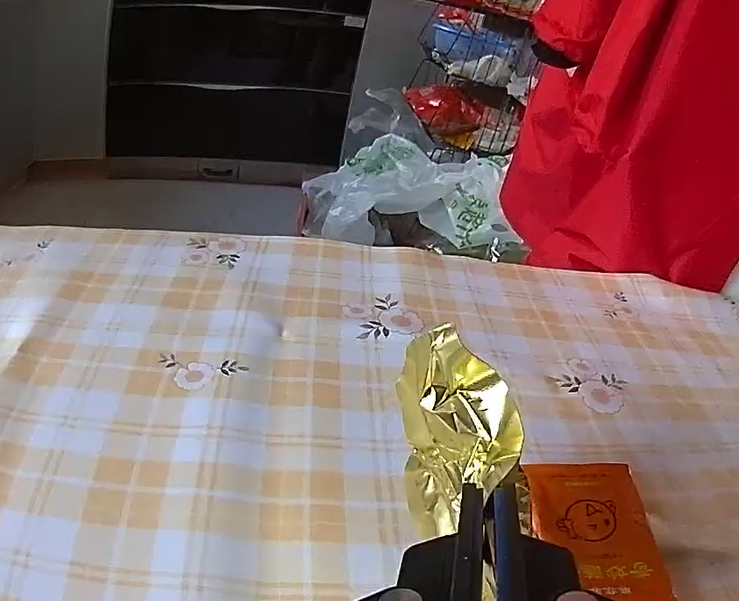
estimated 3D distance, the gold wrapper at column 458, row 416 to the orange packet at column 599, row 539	19 centimetres
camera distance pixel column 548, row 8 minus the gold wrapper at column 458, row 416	47 centimetres
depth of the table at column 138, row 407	33 centimetres
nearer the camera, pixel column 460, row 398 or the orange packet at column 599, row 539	Pixel column 460, row 398
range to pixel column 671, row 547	27 centimetres
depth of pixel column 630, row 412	38 centimetres
